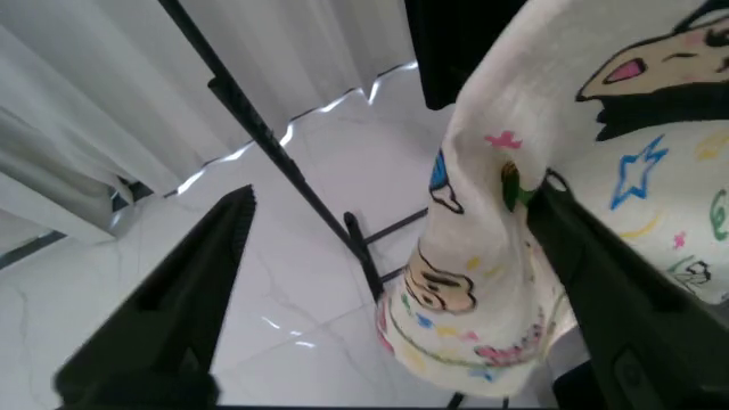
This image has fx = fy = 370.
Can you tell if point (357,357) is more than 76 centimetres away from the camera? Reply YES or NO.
YES
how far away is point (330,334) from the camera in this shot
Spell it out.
one hundred eight centimetres
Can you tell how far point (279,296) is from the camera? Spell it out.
one hundred nineteen centimetres
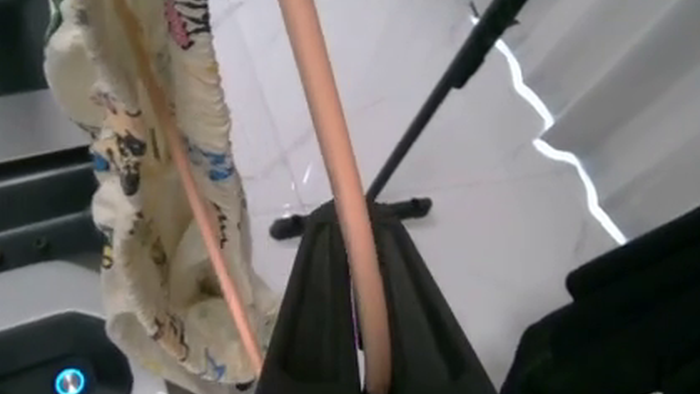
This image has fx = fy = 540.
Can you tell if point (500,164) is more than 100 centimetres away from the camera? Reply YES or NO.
YES
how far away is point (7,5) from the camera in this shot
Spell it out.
thirty-six centimetres
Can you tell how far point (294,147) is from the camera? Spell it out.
one hundred thirty-one centimetres
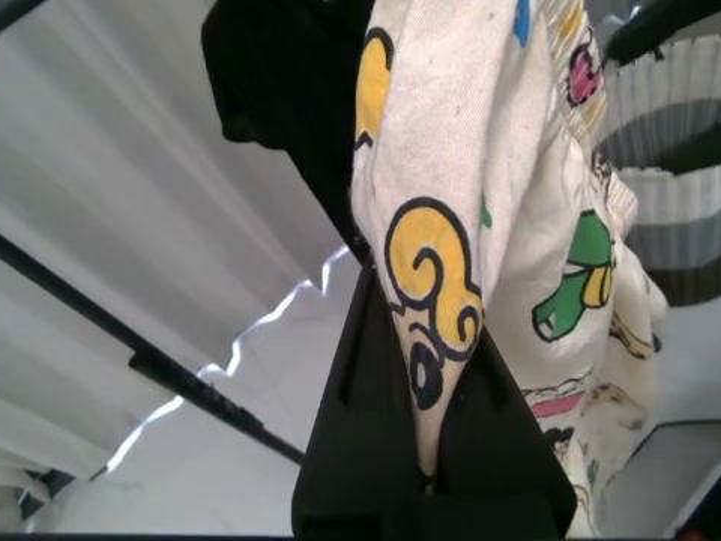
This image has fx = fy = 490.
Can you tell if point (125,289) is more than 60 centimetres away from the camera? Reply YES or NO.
YES
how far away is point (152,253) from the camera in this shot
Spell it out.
one hundred thirty-six centimetres
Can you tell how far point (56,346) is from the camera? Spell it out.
one hundred thirty-three centimetres
